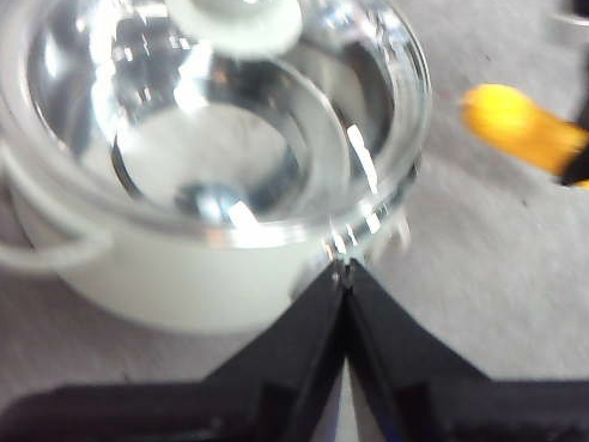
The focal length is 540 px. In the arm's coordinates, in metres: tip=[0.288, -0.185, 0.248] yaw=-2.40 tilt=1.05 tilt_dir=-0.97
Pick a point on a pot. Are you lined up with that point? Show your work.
Pot: pixel (169, 276)
Going straight down, the gripper lands: below the picture
Offset right in the picture ≈ -0.055 m
Offset up in the picture ≈ 0.064 m
Picture right, in the arm's axes = (cos(yaw), sin(yaw)) = (cos(-2.40), sin(-2.40)) = (-0.737, -0.675)
Picture up, in the arm's axes = (-sin(yaw), cos(yaw)) = (0.675, -0.737)
Move = offset right × picture right + offset up × picture up = -0.055 × (-0.737, -0.675) + 0.064 × (0.675, -0.737) = (0.084, -0.010) m
Target = tip + move = (0.288, -0.185) + (0.084, -0.010) = (0.372, -0.195) m
Length of the move = √(0.084² + (-0.010)²) = 0.085 m
Lined up (within 0.02 m)? 0.085 ≥ 0.02, so no
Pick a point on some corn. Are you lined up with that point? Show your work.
Corn: pixel (515, 125)
Going straight down, the gripper lands: below the picture
Offset right in the picture ≈ 0.159 m
Offset up in the picture ≈ 0.207 m
Picture right, in the arm's axes = (cos(yaw), sin(yaw)) = (cos(-2.40), sin(-2.40)) = (-0.737, -0.675)
Picture up, in the arm's axes = (-sin(yaw), cos(yaw)) = (0.675, -0.737)
Move = offset right × picture right + offset up × picture up = 0.159 × (-0.737, -0.675) + 0.207 × (0.675, -0.737) = (0.023, -0.260) m
Target = tip + move = (0.288, -0.185) + (0.023, -0.260) = (0.311, -0.445) m
Length of the move = √(0.023² + (-0.260)²) = 0.261 m
Lined up (within 0.02 m)? 0.261 ≥ 0.02, so no
